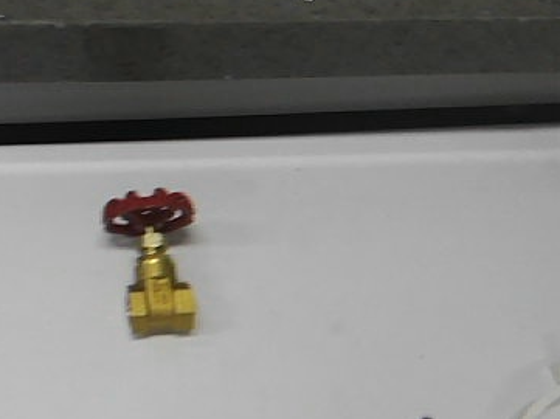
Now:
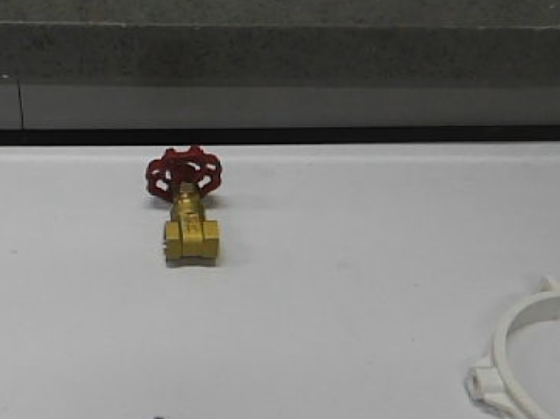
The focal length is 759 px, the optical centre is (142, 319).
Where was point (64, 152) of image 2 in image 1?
out of view
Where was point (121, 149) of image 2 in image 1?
[68, 152]
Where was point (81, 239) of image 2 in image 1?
[21, 304]
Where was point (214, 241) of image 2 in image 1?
[188, 315]
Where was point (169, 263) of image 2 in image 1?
[134, 334]
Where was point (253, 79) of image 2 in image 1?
[231, 77]
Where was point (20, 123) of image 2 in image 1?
out of view
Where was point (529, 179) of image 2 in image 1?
[554, 188]
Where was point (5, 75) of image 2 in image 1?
out of view
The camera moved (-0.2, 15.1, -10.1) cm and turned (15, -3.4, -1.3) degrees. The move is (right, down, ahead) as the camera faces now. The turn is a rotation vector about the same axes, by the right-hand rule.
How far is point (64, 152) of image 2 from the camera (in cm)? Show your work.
Match in image 1: out of view, so can't triangulate
Depth by eye: about 57.0 cm
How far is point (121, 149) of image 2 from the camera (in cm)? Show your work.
Match in image 1: (68, 152)
Lens distortion: small
Without the rotation = (68, 152) rotated by (-15, 3.4, 1.3) degrees = (116, 353)
Parallax in y = 353 - 149 = 204 px
Pixels from centre = 353 - 319 = 34 px
Depth = (focal length * move down - pixels from centre * move ahead) / parallax = (759 * 15.1 - 34 * (-10.1)) / 204 = (11460.9 - (-343.4)) / 204 = 11804.3 / 204 = 57.9 cm
